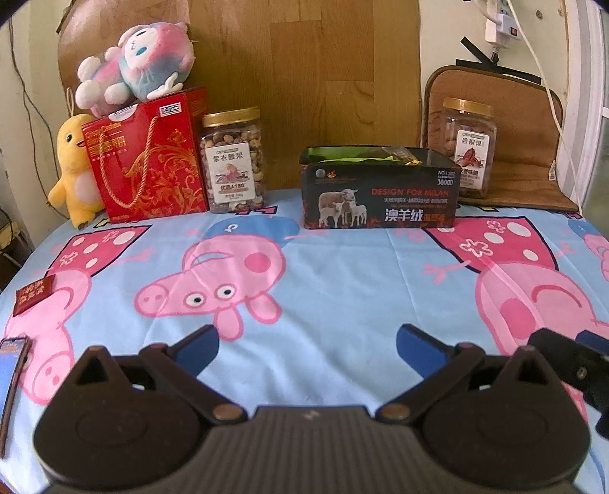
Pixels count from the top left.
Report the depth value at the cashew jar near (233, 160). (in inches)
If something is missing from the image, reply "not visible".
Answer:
Close to 14.0 in.
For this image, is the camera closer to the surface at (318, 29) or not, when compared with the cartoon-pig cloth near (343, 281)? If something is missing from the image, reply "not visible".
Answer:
No.
